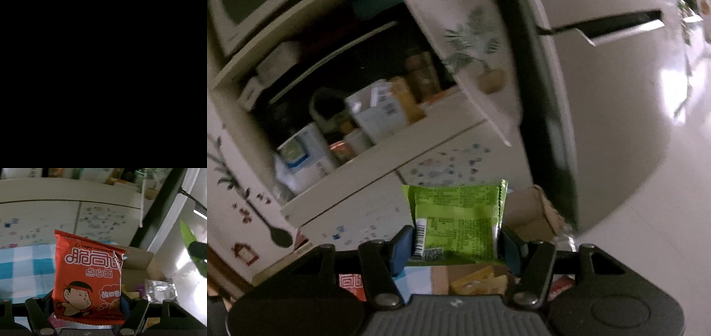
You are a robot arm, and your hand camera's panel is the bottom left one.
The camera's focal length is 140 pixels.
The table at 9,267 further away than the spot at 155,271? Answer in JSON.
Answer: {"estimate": false}
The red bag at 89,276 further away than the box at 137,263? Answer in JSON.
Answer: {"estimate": false}
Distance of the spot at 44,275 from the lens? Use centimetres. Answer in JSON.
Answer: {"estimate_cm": 30.3}
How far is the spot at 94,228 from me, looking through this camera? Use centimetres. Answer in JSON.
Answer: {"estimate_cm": 43.6}
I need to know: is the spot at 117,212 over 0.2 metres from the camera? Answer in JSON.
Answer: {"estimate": true}
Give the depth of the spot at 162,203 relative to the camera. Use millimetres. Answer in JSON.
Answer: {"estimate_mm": 504}
